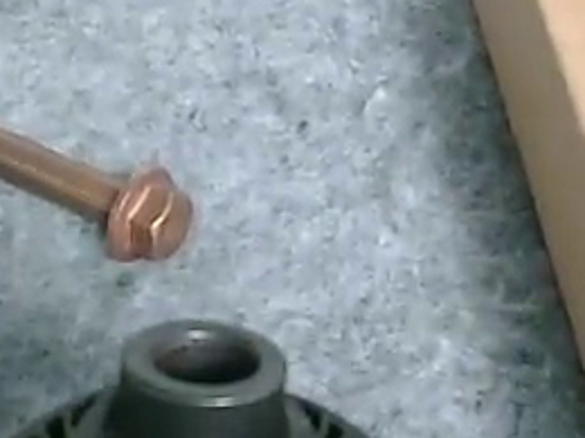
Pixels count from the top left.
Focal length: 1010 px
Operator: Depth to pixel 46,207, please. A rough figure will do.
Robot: Roughly 21 centimetres.
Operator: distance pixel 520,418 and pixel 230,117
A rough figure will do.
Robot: Roughly 9 centimetres.
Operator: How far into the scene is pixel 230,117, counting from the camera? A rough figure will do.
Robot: Roughly 22 centimetres.
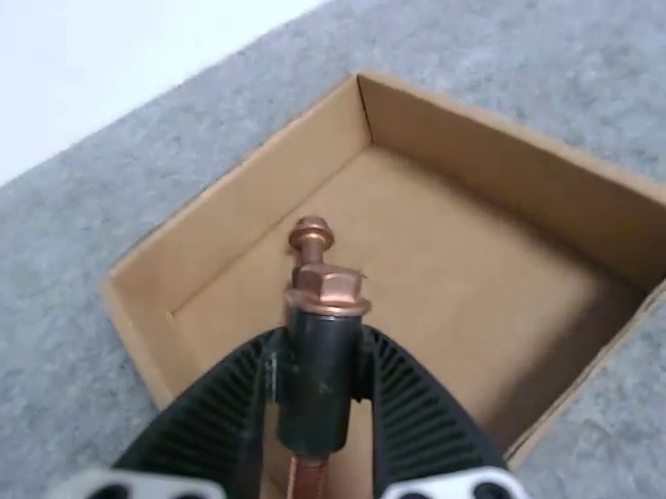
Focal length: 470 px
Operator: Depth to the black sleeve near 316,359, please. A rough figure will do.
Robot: Roughly 11 centimetres.
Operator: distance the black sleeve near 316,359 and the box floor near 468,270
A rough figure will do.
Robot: Roughly 10 centimetres.
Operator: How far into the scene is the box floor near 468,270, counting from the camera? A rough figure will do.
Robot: Roughly 19 centimetres.
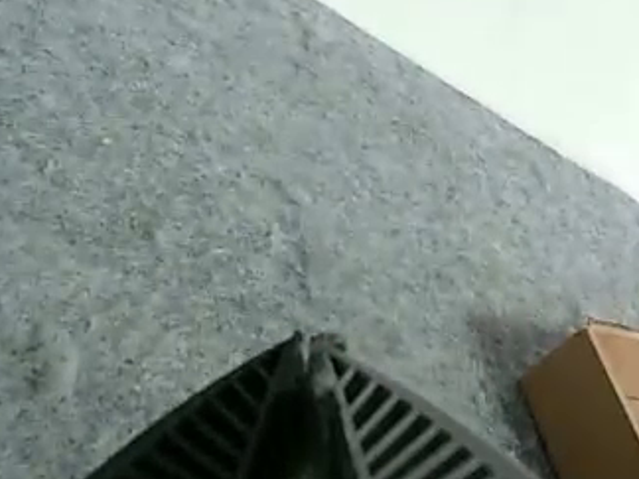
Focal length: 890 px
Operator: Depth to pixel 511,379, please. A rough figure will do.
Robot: Roughly 36 centimetres.
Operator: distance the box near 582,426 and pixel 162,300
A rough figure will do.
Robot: Roughly 17 centimetres.
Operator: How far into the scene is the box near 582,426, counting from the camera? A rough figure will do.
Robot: Roughly 33 centimetres.
